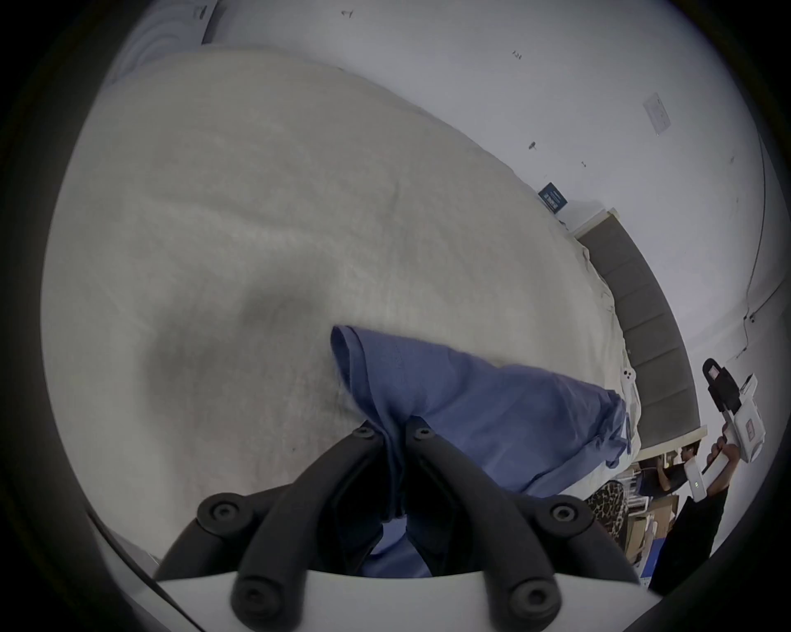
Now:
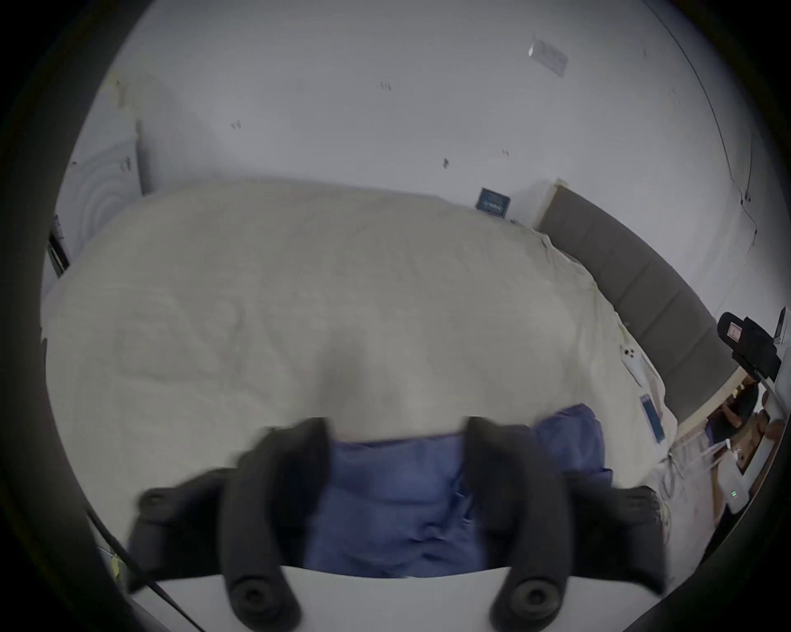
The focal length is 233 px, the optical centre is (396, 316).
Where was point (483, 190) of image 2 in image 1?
[550, 185]
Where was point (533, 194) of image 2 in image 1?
[587, 210]
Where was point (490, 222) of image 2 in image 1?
[548, 213]
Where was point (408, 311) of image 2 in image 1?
[527, 261]
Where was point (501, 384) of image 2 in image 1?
[575, 353]
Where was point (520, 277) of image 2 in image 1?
[575, 274]
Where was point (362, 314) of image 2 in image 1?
[502, 246]
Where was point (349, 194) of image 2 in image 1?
[447, 128]
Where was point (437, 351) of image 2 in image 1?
[547, 306]
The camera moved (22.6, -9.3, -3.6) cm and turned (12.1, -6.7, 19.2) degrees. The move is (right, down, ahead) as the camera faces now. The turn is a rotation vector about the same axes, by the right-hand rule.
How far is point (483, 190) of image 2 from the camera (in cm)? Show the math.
In image 1: (550, 185)
Lens distortion: too large to triangulate
Depth ≈ 100.3 cm
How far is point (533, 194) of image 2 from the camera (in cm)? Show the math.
In image 1: (587, 210)
Lens distortion: too large to triangulate
Depth ≈ 101.1 cm
